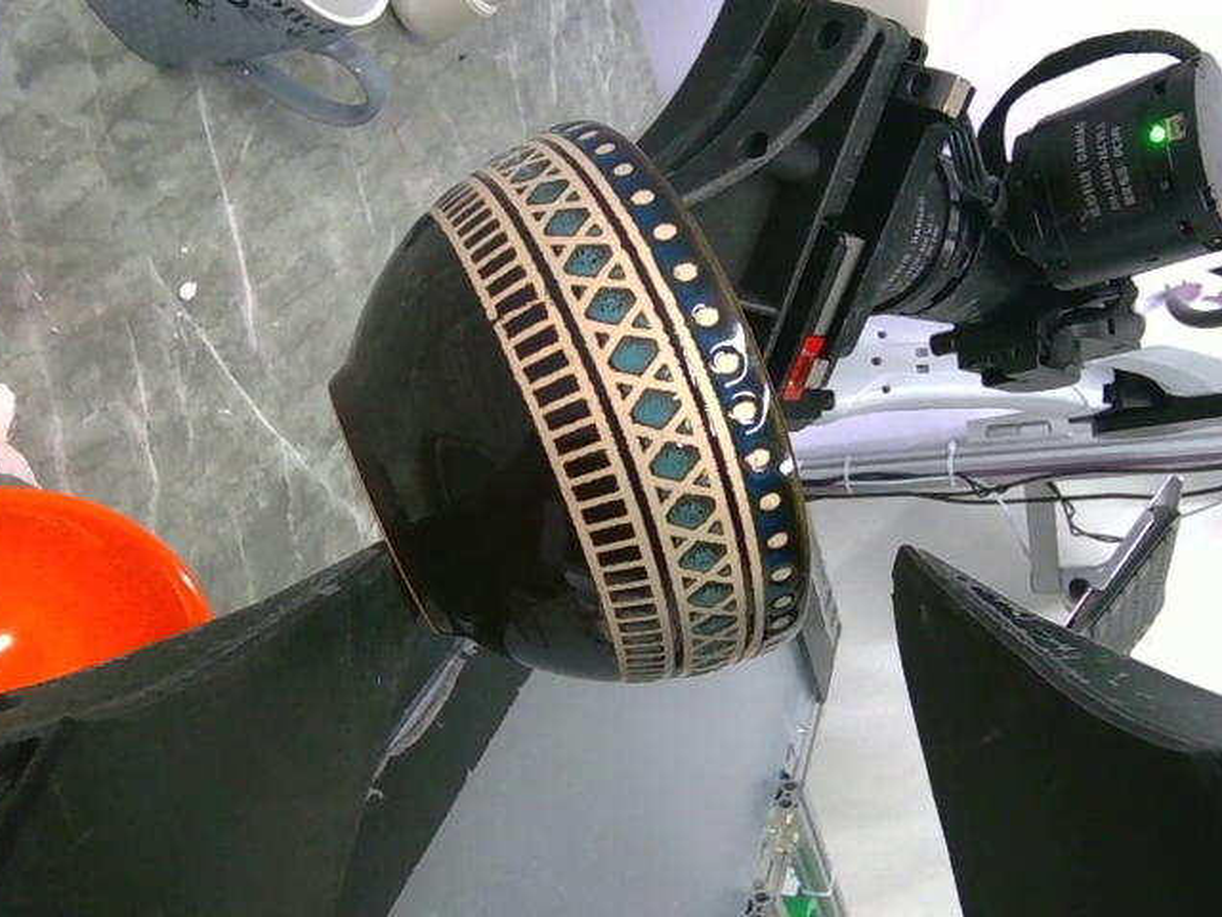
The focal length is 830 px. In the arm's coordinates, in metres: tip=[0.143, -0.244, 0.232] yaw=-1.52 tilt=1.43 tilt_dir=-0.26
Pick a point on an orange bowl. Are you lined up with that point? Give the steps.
Orange bowl: at (33, 583)
Spot straight below the gripper: (54, 616)
Error right in the image ≈ -0.008 m
Error up in the image ≈ 0.007 m
Image right, in the arm's axes = (cos(yaw), sin(yaw)) = (cos(-1.52), sin(-1.52)) = (0.051, -0.999)
Image up, in the arm's axes = (-sin(yaw), cos(yaw)) = (0.999, 0.051)
Move = error right * image right + error up * image up = -0.008 * (0.051, -0.999) + 0.007 * (0.999, 0.051) = (0.007, 0.008) m
Goal = tip + move = (0.143, -0.244) + (0.007, 0.008) = (0.150, -0.236) m
Distance to move = sqrt(0.007^2 + 0.008^2) = 0.011 m
Lined up (within 0.02 m)? 0.011 < 0.02, so yes
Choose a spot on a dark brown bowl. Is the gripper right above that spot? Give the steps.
Dark brown bowl: at (550, 392)
Spot straight below the gripper: (54, 616)
Error right in the image ≈ -0.040 m (measured parallel to the ground, though from here the point appears right of the landing spot)
Error up in the image ≈ 0.015 m
Image right, in the arm's axes = (cos(yaw), sin(yaw)) = (cos(-1.52), sin(-1.52)) = (0.051, -0.999)
Image up, in the arm's axes = (-sin(yaw), cos(yaw)) = (0.999, 0.051)
Move = error right * image right + error up * image up = -0.040 * (0.051, -0.999) + 0.015 * (0.999, 0.051) = (0.013, 0.041) m
Goal = tip + move = (0.143, -0.244) + (0.013, 0.041) = (0.156, -0.203) m
Distance to move = sqrt(0.013^2 + 0.041^2) = 0.043 m
Lined up (within 0.02 m)? 0.043 >= 0.02, so no
